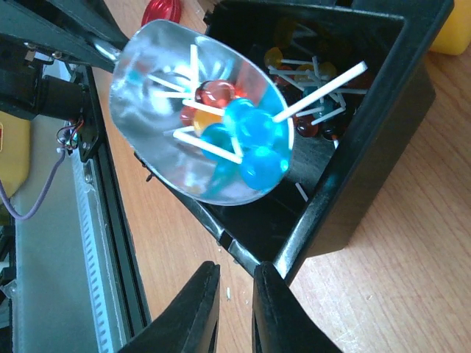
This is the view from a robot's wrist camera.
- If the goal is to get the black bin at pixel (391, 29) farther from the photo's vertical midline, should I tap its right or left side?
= left
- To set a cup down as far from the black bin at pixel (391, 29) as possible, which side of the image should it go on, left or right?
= left
